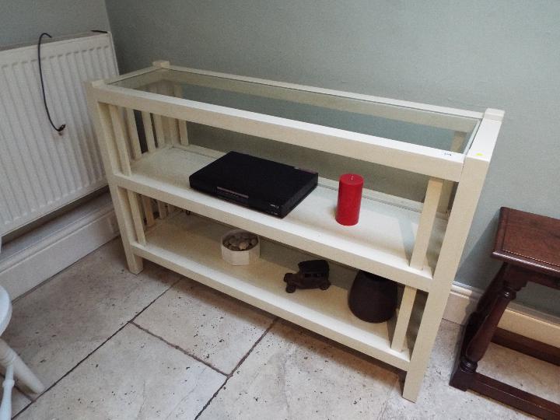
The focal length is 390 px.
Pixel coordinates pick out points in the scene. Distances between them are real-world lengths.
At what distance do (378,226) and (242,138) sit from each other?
1.98 feet

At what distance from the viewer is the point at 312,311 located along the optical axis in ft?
3.72

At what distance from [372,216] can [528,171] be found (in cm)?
41

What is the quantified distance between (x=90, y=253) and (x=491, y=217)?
1471 millimetres

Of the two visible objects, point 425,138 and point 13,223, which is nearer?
point 425,138

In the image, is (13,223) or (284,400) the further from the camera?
(13,223)

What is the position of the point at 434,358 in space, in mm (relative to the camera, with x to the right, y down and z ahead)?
(467, 451, 1170)

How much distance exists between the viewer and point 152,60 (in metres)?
1.48

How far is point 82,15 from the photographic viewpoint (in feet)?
4.68

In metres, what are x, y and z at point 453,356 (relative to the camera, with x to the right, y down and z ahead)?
(0.53, 0.45, 1.18)

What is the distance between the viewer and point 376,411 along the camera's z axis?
102 cm

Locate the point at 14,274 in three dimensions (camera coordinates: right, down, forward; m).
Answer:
(-0.92, 0.23, 1.34)

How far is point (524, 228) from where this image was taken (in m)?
0.96

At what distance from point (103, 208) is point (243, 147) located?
0.68 meters

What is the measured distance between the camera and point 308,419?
100cm

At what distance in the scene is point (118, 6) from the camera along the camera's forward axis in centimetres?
145

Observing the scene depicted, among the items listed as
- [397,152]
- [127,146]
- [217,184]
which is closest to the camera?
[397,152]

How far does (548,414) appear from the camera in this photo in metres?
0.99

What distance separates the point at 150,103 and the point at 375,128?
591mm

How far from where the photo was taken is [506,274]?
3.01ft

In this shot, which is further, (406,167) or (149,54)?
(149,54)

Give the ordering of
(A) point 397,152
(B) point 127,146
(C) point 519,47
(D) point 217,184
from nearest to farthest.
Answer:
(A) point 397,152
(C) point 519,47
(D) point 217,184
(B) point 127,146

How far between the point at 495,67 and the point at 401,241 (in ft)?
1.57
